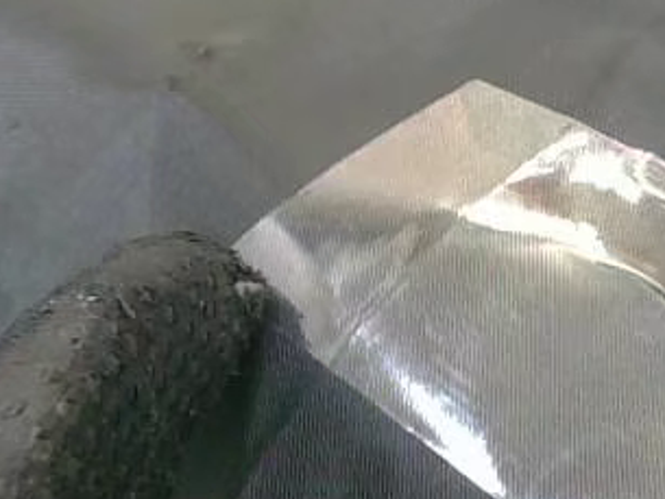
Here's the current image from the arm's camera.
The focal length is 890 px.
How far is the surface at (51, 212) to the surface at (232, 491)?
approx. 55 millimetres
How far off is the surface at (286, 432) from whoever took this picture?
approx. 107 millimetres
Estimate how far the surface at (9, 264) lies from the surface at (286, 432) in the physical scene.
approx. 52 millimetres
